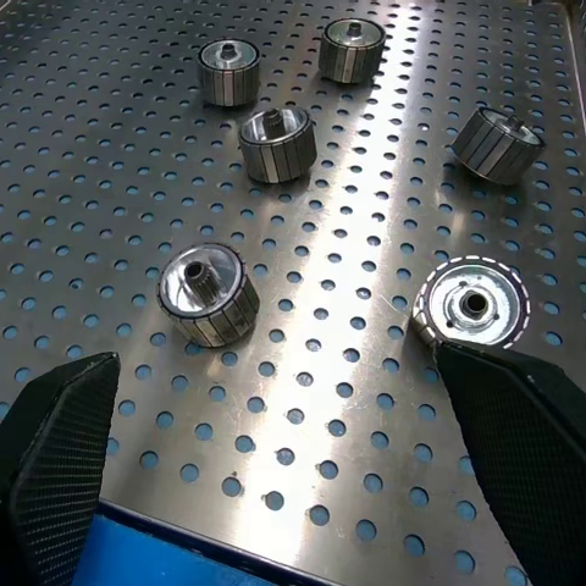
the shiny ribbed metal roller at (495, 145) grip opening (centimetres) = 3.5
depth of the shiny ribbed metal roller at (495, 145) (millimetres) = 222
